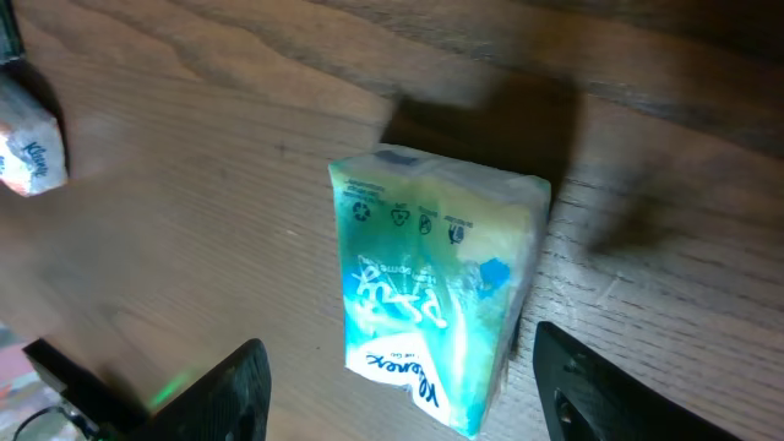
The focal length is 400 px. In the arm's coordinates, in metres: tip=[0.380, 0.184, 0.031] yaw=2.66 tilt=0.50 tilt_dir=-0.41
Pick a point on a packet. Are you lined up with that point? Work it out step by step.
Packet: pixel (442, 216)
Where the gripper would land: (409, 333)
Gap right in the picture ≈ 0.007 m
Gap up in the picture ≈ 0.035 m
Picture right, in the arm's axes = (cos(yaw), sin(yaw)) = (cos(2.66), sin(2.66)) = (-0.886, 0.463)
Picture up, in the arm's axes = (-sin(yaw), cos(yaw)) = (-0.463, -0.886)
Move = gap right · picture right + gap up · picture up = 0.007 · (-0.886, 0.463) + 0.035 · (-0.463, -0.886) = (-0.022, -0.028) m
Goal = tip + move = (0.380, 0.184) + (-0.022, -0.028) = (0.358, 0.156) m
Distance to move = √((-0.022)² + (-0.028)²) = 0.036 m
Lined up (within 0.02 m)? 0.036 ≥ 0.02, so no
